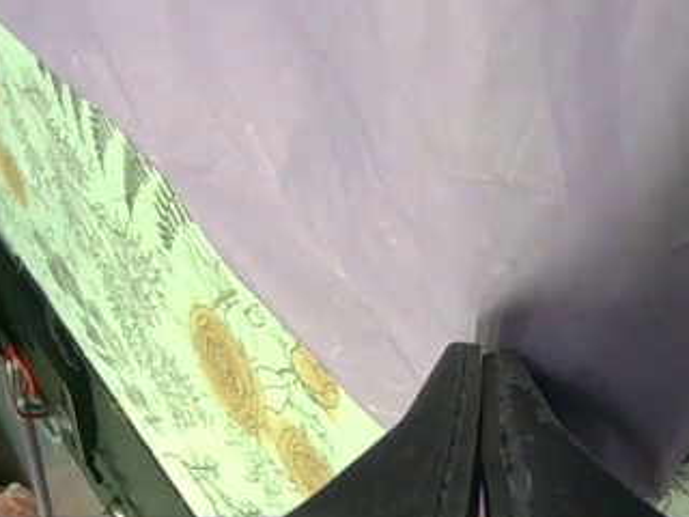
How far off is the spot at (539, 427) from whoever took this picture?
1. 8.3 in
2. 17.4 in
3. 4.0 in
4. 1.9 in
3
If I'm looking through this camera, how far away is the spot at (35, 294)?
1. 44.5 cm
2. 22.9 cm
1
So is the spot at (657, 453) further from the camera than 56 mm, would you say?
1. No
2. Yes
2
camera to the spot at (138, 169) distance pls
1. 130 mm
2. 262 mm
2
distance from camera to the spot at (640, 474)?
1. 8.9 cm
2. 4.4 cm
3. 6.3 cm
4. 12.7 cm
4
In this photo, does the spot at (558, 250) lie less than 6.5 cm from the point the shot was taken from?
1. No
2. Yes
1
